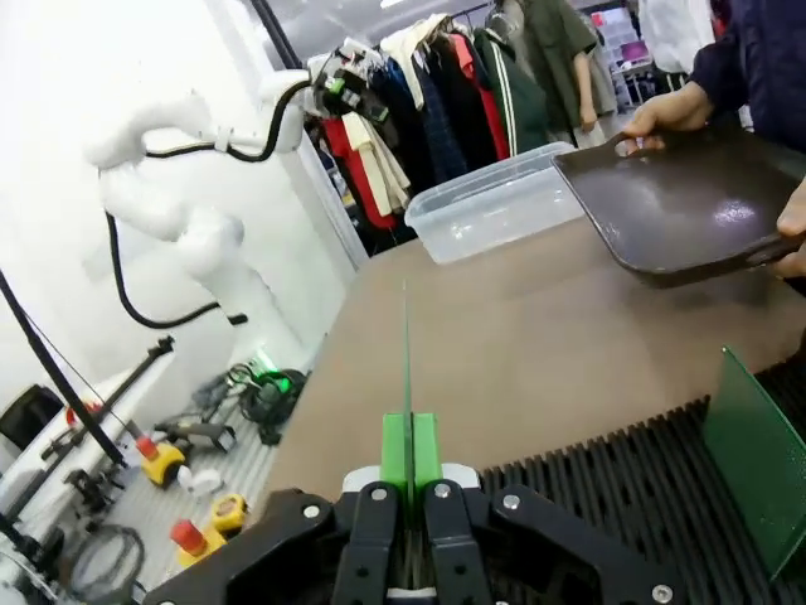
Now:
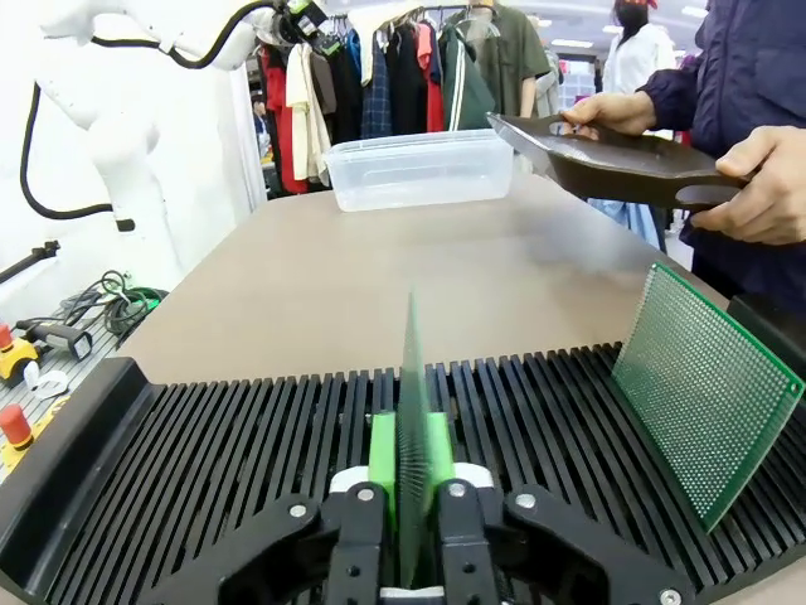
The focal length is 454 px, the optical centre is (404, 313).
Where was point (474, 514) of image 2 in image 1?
on the gripper
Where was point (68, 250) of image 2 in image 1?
[184, 343]
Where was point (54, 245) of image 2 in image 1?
[168, 340]
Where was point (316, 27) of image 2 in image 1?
[360, 95]
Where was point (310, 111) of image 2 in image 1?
[376, 148]
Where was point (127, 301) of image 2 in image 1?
[259, 387]
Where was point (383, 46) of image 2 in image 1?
[425, 66]
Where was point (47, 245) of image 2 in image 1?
[161, 342]
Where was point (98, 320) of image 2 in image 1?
[235, 410]
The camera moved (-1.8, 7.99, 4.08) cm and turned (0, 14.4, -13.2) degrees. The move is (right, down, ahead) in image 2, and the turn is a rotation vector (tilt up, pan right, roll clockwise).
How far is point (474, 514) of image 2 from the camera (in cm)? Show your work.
Same point in image 1: it moves with the camera, so can't triangulate
Depth by eye ≈ 9.4 cm
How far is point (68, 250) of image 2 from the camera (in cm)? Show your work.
Same point in image 1: (184, 343)
Lens distortion: too large to triangulate
Depth by eye ≈ 114.5 cm
